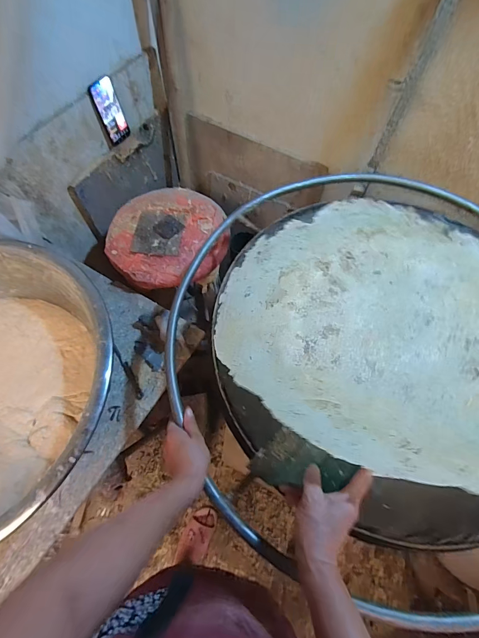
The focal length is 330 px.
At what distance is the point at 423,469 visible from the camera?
402 mm

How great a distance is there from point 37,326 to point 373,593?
1124 millimetres

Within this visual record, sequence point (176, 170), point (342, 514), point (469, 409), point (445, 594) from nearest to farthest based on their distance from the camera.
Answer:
point (342, 514)
point (469, 409)
point (445, 594)
point (176, 170)

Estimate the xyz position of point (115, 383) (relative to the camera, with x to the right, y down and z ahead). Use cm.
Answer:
(-28.2, 14.7, 75.9)

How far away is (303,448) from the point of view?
48.4cm

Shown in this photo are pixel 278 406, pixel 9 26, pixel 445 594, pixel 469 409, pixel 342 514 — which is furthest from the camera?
pixel 445 594

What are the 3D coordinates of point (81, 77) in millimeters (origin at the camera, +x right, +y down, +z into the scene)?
(-389, -593, 818)

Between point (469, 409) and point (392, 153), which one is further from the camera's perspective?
point (392, 153)

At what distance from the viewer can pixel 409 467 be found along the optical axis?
0.40 metres

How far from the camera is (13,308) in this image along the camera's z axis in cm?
80.0

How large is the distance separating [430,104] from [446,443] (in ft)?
2.38

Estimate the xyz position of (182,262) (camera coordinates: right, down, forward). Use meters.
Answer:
(-0.142, -0.142, 0.837)

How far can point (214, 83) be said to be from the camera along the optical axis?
3.213 feet

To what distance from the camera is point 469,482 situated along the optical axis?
1.268ft

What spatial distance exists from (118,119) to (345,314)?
0.85 metres

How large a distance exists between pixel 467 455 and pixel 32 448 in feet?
2.48

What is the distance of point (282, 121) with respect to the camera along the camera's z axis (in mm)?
975

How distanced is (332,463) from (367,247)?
0.43m

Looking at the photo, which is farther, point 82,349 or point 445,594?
point 445,594

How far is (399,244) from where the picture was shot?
681 mm

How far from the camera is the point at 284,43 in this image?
84.0 cm

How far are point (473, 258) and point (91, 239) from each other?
3.429 ft

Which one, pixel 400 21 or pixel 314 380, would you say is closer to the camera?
pixel 314 380
